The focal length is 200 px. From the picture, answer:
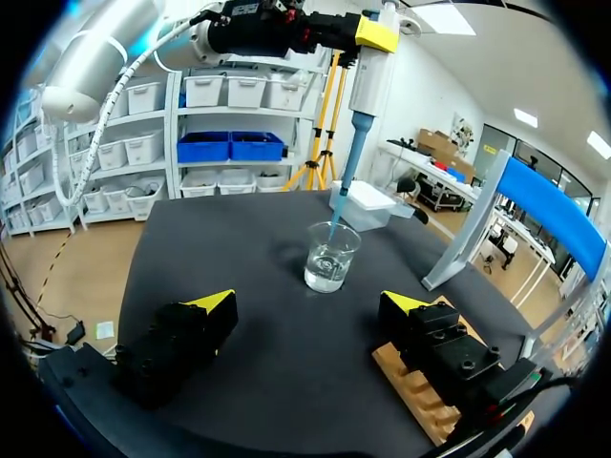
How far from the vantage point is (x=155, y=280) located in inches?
8.60

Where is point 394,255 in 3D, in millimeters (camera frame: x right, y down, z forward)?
(170, 64, 373)

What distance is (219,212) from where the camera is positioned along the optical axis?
0.40 metres

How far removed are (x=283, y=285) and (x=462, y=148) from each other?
5218 mm

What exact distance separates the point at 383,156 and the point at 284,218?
267.7 cm

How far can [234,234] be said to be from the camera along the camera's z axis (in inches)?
13.63

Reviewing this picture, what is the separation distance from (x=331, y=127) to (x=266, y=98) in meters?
0.69

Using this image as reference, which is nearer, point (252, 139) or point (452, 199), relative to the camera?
point (252, 139)

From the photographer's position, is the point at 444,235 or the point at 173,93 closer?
the point at 173,93

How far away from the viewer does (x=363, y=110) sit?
0.508 feet

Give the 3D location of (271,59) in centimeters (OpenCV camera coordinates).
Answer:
(-28.3, -121.7, 111.4)

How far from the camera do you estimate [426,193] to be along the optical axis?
2902 mm

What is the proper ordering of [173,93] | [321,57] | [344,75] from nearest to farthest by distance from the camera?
[173,93], [321,57], [344,75]

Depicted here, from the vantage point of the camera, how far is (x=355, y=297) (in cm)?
27.3

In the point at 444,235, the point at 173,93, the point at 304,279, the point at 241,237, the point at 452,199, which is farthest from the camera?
the point at 452,199

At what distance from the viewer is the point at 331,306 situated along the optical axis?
253 millimetres

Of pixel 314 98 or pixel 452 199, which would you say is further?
pixel 452 199

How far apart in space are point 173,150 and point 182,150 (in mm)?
103

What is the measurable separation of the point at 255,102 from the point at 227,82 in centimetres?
28.0

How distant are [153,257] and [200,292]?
118 mm

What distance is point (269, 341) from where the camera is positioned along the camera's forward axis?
0.642 ft

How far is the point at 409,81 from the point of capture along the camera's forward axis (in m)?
2.17

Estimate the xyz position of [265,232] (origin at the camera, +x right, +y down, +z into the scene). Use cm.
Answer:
(-8.1, 1.7, 36.9)
